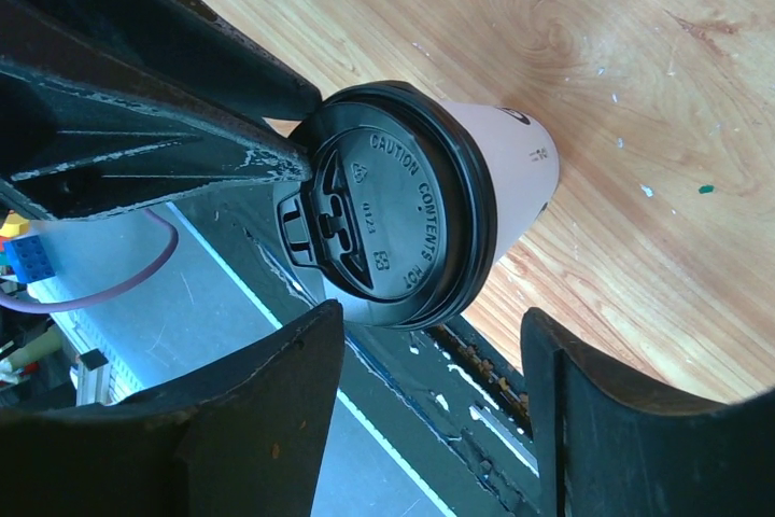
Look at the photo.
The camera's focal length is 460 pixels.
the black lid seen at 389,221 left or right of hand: left
